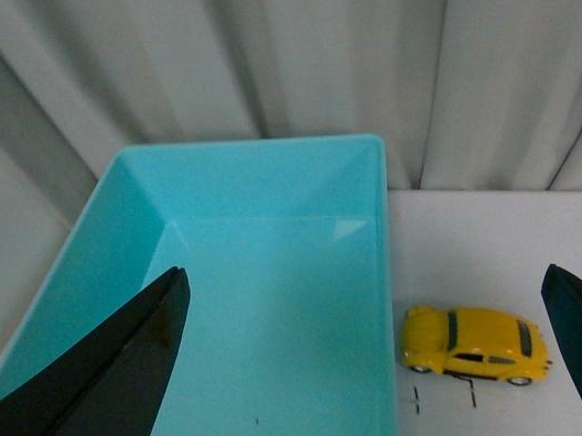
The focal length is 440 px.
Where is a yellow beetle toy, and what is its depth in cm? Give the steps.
Position in the image: (472, 346)
Edges: (471, 376), (480, 308)
Apparent size = √((480 - 471)² + (376 - 308)²) = 69 px
Real size ≈ 4.9 cm
Distance = focal length × real size / apparent size = 440 × 4.9 / 69 = 31.2 cm
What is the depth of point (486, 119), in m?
0.366
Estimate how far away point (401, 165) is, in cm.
43.2
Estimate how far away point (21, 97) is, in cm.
40.3
